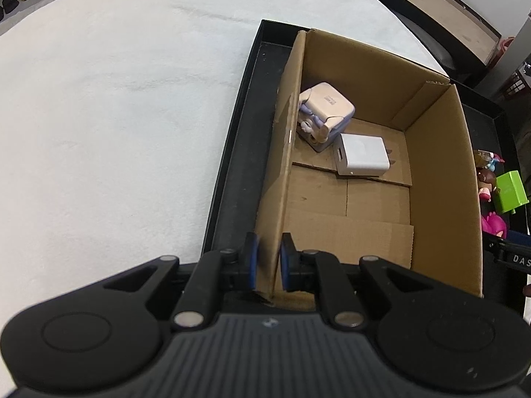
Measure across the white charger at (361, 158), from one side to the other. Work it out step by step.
Real size ≈ 3.8 cm
Edge pixels: (361, 176), (362, 135)
Apparent size = √((362 − 361)² + (176 − 135)²) = 41 px
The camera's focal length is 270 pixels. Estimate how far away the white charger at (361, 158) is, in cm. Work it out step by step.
Distance from the camera = focal length × real size / apparent size = 270 × 3.8 / 41 = 25.0 cm
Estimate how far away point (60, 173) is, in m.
0.218
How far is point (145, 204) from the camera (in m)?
0.222
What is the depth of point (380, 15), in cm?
39.8
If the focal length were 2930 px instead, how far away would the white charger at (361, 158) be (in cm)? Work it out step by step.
Distance from the camera = focal length × real size / apparent size = 2930 × 3.8 / 41 = 271.6 cm
